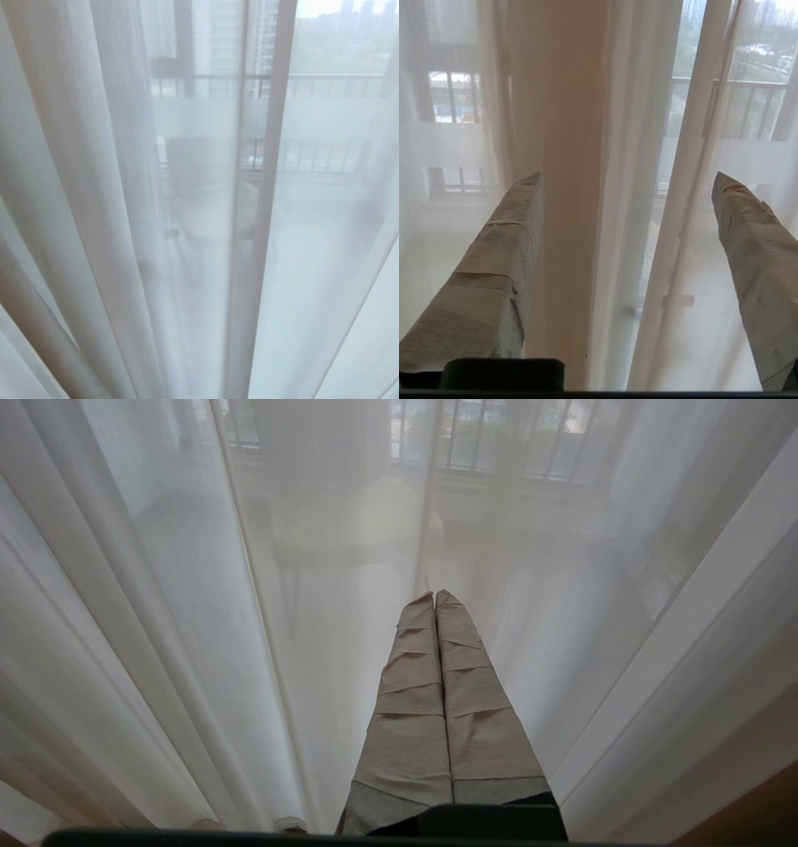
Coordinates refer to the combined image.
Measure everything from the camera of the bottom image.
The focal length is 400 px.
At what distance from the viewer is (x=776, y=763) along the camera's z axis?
474mm

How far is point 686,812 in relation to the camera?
570 mm

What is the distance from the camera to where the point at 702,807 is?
55.2 centimetres

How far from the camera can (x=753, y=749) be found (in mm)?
479

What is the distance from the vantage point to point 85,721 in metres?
0.67

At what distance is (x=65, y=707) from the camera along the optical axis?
2.098ft

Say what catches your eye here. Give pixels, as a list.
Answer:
- sheers (187, 617)
